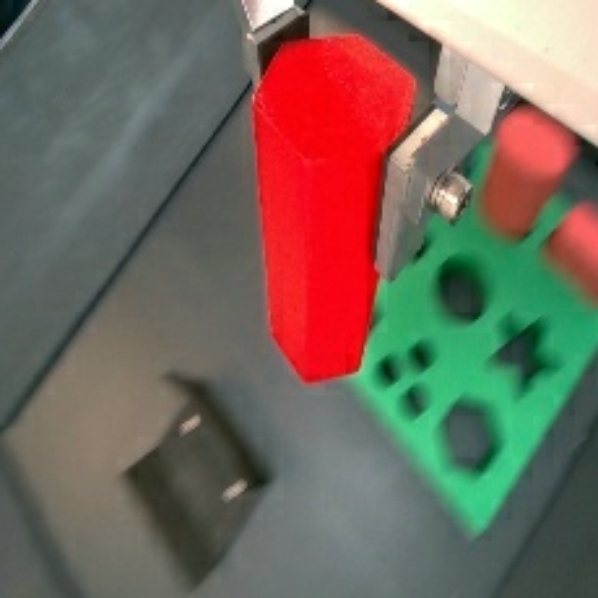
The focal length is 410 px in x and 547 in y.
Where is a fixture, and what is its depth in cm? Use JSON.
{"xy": [196, 471], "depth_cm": 44.3}
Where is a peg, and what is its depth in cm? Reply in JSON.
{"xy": [326, 211], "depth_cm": 13.1}
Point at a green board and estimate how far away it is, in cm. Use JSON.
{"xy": [487, 380], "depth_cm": 36.5}
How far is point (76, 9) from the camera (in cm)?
46.5
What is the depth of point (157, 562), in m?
0.44
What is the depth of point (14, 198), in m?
0.47
